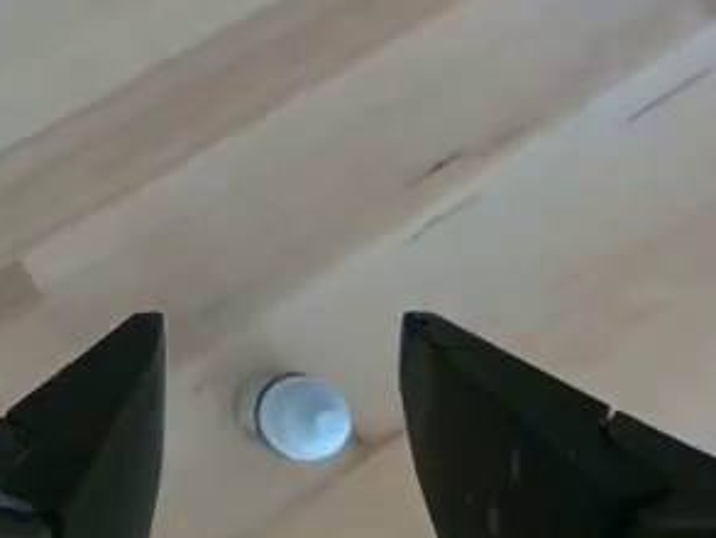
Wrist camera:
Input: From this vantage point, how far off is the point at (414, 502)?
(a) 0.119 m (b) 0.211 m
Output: (b) 0.211 m
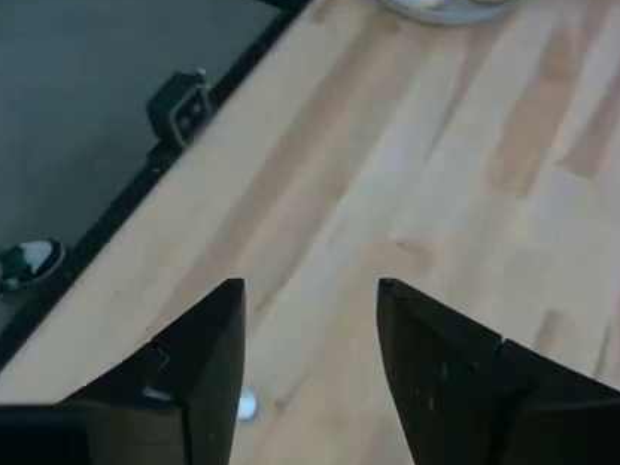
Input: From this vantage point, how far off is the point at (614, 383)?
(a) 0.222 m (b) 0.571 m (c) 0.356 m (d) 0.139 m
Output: (c) 0.356 m
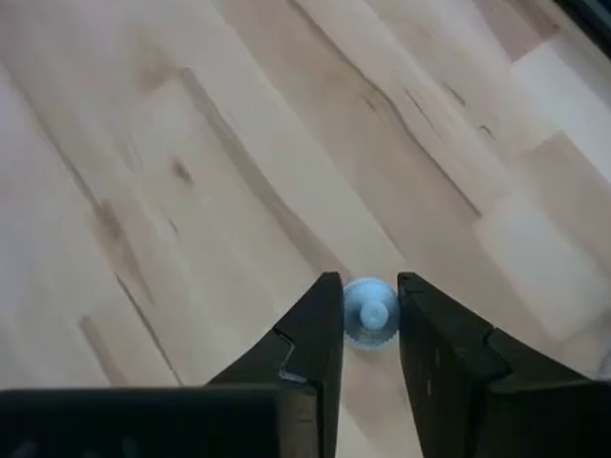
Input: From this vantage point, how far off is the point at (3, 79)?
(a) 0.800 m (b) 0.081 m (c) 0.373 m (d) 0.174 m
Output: (c) 0.373 m
